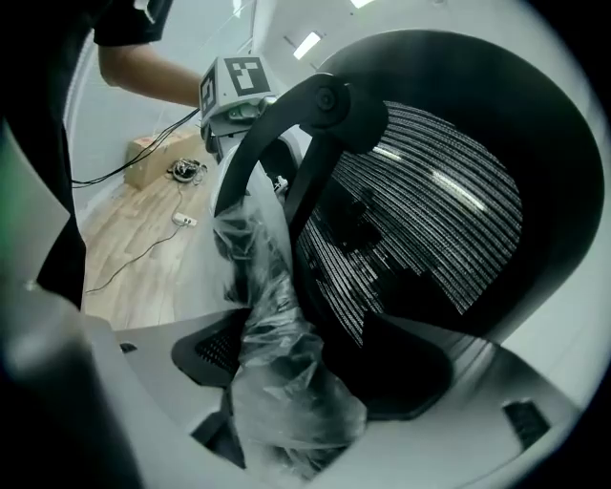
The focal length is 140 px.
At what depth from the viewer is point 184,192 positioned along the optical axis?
58.38 inches

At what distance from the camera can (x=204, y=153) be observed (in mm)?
2620

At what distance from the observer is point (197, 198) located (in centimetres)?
160.9

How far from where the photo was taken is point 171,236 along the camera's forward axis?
103.5cm

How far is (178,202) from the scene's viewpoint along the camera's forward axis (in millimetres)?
1314

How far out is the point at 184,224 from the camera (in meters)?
1.194
